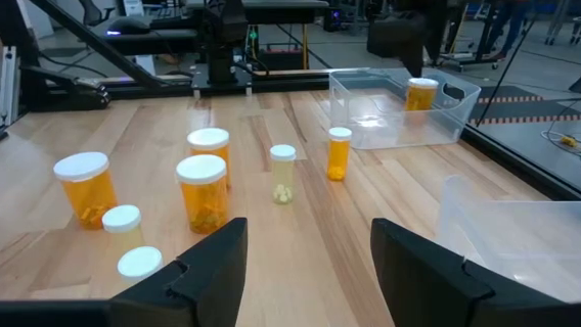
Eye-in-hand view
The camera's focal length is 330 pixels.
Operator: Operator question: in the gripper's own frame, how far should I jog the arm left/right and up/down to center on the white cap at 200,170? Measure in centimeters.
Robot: 8.6 left and 4.8 down
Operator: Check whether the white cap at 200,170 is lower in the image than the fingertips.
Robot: no
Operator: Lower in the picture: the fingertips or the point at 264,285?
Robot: the point at 264,285
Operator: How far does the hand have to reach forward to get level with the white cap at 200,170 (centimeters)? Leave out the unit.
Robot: 19.0
